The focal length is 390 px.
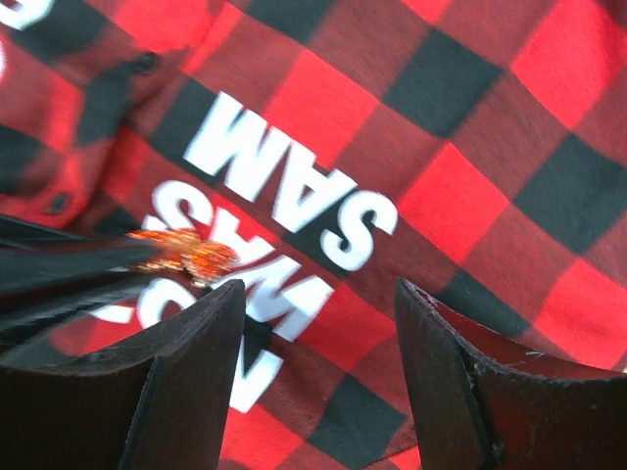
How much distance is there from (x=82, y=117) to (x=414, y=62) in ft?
0.502

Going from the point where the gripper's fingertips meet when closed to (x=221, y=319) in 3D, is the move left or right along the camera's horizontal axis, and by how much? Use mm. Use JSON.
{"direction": "left", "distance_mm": 28}

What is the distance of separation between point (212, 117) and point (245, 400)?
138mm

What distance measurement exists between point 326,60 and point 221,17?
54 millimetres

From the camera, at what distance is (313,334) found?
187mm

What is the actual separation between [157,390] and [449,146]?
148mm

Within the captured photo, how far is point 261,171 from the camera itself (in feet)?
0.588

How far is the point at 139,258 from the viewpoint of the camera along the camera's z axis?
5.81 inches

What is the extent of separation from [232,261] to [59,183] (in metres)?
0.097

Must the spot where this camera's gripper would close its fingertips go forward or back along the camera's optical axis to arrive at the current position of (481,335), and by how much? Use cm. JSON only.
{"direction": "back", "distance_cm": 6.0}

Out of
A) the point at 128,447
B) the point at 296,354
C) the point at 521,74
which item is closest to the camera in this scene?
the point at 128,447

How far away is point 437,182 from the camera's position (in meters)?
0.171

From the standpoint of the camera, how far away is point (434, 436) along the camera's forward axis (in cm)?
9.5

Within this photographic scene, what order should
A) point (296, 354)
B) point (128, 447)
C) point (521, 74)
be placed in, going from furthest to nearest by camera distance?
1. point (296, 354)
2. point (521, 74)
3. point (128, 447)

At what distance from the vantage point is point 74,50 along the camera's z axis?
0.601 ft

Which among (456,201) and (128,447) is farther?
(456,201)

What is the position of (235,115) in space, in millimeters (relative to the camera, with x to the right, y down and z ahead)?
(-39, -58, 176)

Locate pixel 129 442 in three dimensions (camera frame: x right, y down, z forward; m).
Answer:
(-0.032, 0.034, 0.064)

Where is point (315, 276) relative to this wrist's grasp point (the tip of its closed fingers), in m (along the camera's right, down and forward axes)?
(-0.001, -0.001, 0.034)

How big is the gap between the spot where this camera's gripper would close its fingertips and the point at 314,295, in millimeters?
36

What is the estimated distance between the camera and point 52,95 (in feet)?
0.608

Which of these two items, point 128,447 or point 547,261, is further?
point 547,261

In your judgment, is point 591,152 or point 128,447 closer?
point 128,447

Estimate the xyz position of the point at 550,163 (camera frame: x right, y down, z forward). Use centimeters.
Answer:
(9.9, -3.4, 16.5)

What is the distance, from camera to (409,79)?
0.168 meters

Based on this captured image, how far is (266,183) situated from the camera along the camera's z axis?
0.180 meters

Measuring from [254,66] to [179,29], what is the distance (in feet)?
0.133
